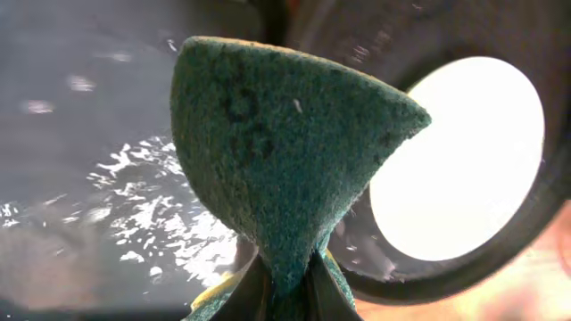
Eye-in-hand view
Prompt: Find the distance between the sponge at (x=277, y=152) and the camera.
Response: Close to 7.5 centimetres.

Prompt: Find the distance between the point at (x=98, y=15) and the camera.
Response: Close to 16.5 centimetres.

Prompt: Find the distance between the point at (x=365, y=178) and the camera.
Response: Close to 8.0 centimetres.

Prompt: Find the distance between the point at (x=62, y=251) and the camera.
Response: Close to 19.6 centimetres.

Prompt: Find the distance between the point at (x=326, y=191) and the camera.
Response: Close to 7.7 centimetres.

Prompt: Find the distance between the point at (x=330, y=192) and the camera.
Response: Close to 7.8 centimetres.

